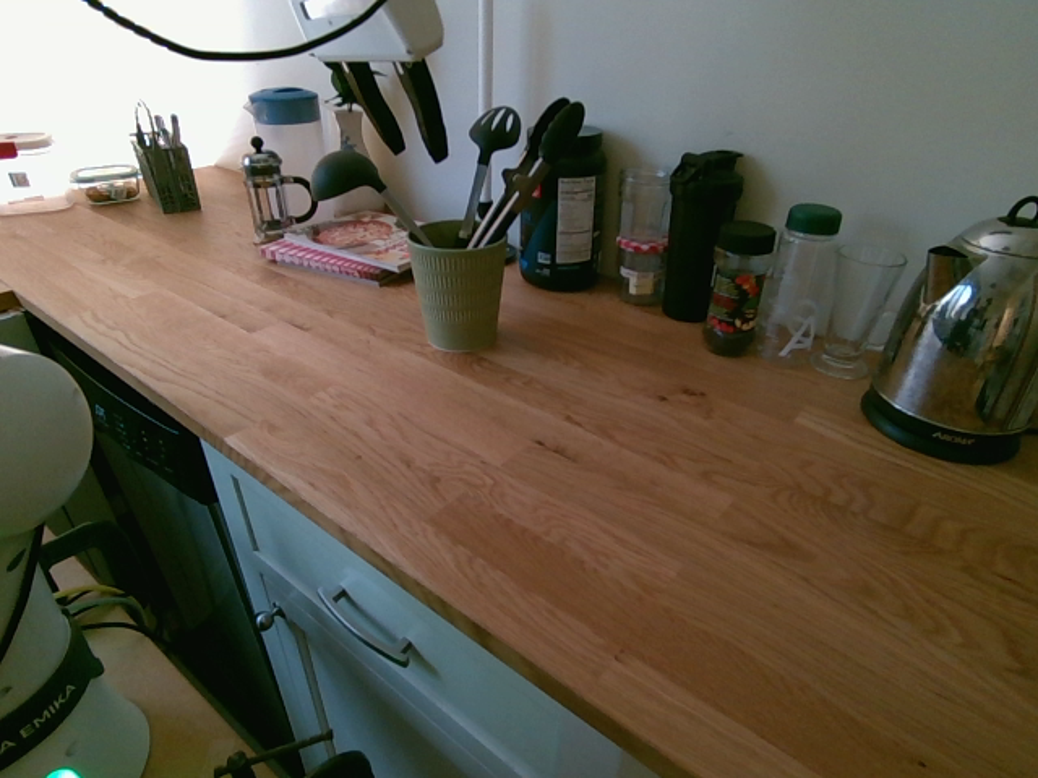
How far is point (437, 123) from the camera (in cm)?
59.5
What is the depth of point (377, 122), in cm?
65.1
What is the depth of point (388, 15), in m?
0.49
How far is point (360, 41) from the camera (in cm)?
55.6
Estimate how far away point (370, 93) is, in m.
0.63
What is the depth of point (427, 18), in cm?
50.3
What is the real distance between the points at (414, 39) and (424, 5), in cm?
2.6
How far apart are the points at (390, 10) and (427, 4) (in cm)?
3.2
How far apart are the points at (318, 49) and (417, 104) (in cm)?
14.4
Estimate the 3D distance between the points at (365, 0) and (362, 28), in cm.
2.9
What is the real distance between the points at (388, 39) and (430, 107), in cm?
7.3
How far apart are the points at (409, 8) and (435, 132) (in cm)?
11.8
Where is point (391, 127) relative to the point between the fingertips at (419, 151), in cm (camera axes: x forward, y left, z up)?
1.0, 3.0, 2.9
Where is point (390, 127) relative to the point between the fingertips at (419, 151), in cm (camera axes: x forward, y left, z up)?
0.9, 3.2, 2.9
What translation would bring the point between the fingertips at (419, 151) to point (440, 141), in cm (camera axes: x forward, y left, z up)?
-4.0, -2.6, -0.6
